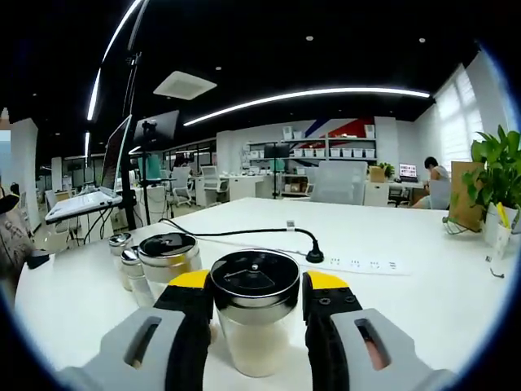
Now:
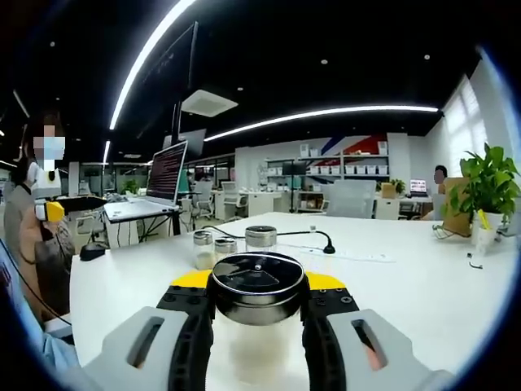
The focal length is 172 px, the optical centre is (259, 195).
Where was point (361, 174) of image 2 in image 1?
[346, 157]
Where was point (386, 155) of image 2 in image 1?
[373, 139]
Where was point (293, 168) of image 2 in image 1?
[276, 150]
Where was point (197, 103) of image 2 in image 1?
[174, 86]
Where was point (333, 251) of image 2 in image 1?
[321, 256]
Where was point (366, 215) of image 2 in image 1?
[356, 200]
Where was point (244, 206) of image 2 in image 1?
[225, 191]
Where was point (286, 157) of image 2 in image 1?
[269, 140]
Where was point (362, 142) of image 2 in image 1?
[348, 125]
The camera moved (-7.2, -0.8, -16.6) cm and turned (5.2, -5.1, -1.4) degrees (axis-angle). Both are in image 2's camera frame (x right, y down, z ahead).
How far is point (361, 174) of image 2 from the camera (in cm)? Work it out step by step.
Match in image 1: (346, 157)
Lens distortion: too large to triangulate
Depth ≈ 421.8 cm
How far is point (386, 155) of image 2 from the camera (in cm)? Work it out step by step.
Match in image 1: (373, 139)
Lens distortion: too large to triangulate
Depth ≈ 373.4 cm
